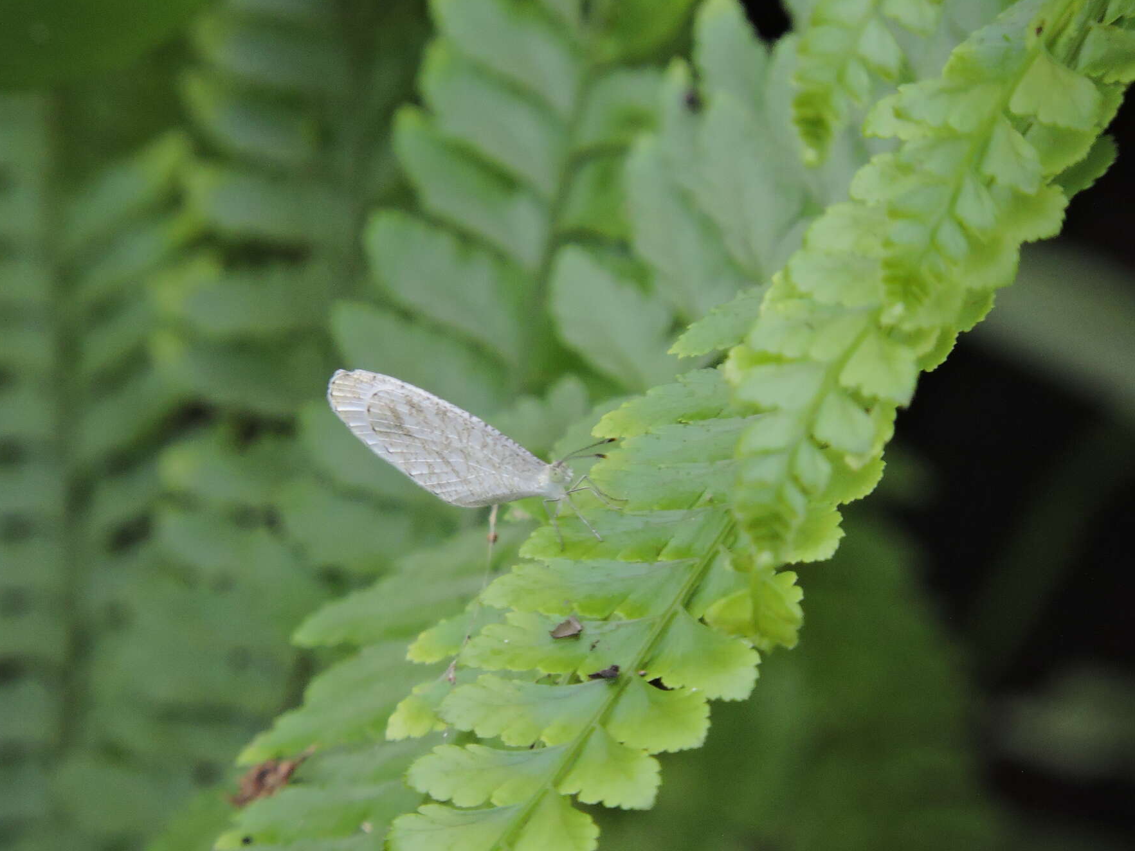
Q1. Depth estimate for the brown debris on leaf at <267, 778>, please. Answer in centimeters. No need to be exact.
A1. 16 centimeters

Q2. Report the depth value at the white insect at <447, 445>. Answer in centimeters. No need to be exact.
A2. 16 centimeters

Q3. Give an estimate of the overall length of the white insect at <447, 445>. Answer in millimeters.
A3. 29 millimeters

